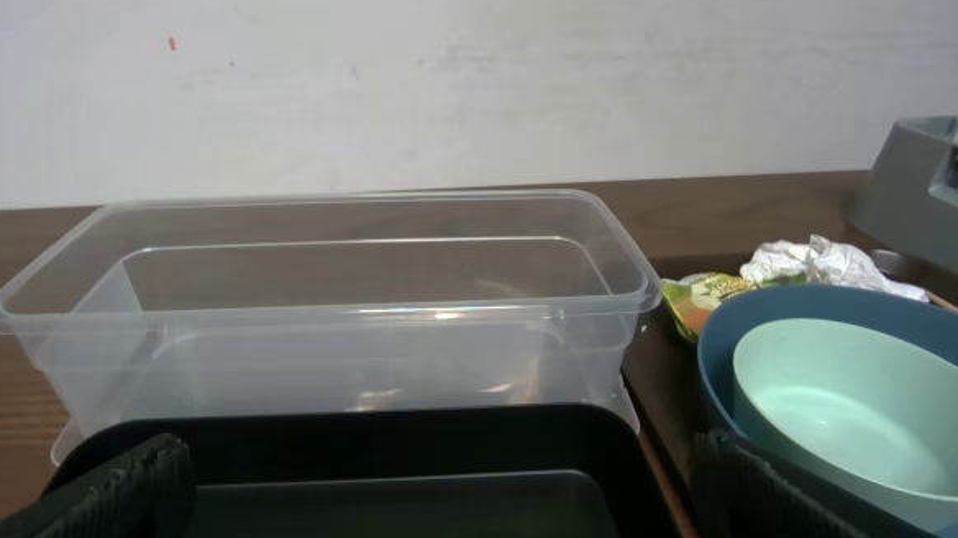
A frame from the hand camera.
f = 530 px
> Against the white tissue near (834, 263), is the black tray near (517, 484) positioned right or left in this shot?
left
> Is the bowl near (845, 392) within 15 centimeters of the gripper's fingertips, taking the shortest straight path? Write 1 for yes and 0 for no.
0
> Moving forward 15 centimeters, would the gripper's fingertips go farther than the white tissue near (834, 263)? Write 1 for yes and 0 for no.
0
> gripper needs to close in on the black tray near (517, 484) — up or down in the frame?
down
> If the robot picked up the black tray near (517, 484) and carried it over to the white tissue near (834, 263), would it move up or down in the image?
up
